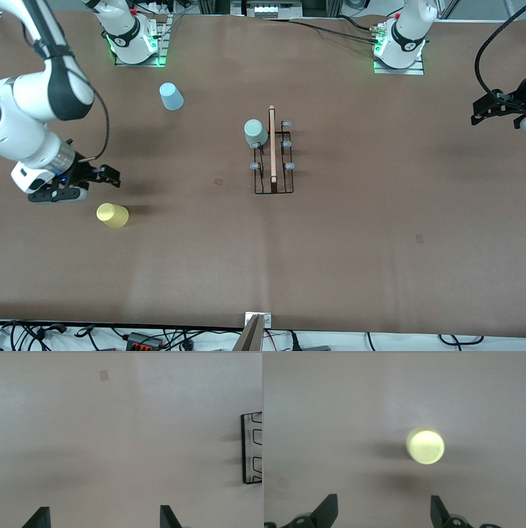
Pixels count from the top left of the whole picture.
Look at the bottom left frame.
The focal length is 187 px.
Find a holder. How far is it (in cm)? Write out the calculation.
Pixel: (257, 449)
Edges: (255, 412), (255, 483)
Span in pixels = 483 - 412 = 71 px
Actual span ≈ 22.9 cm
Distance = focal length * actual span / span in pixels = 187 * 22.9 / 71 = 60.3 cm
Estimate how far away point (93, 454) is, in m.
0.582
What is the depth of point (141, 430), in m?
0.575
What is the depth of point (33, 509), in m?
0.604
